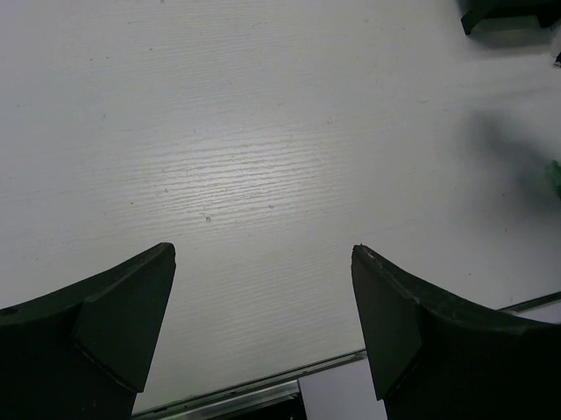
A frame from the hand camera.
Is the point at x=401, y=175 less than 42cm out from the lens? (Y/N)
Y

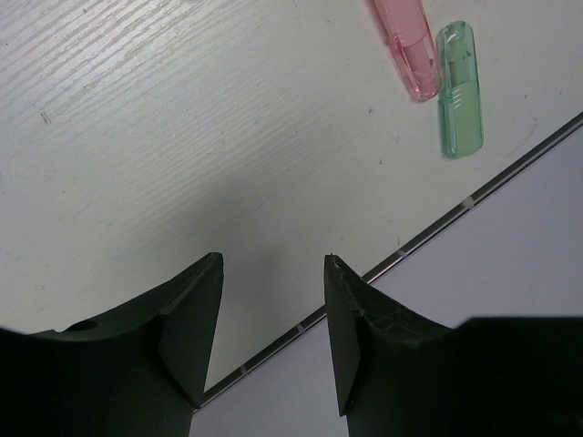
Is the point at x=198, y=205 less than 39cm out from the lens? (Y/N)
Y

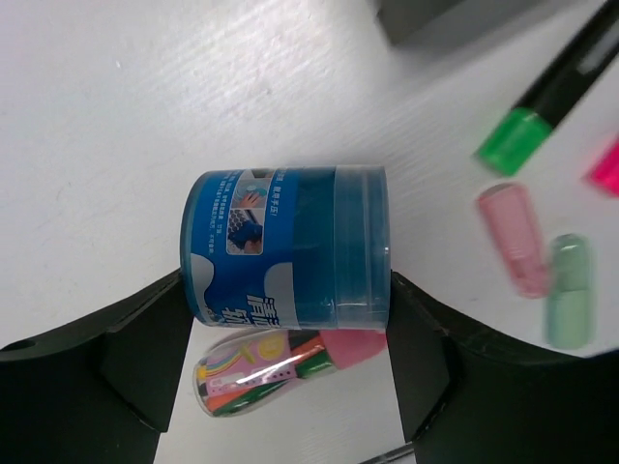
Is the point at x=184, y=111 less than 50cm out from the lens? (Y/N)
Y

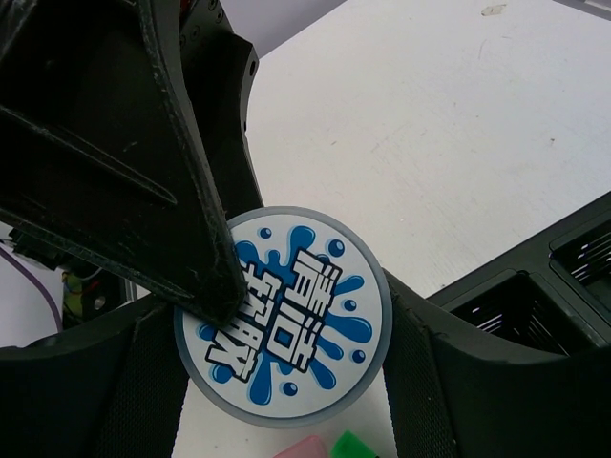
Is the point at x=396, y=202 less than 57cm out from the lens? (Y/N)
Y

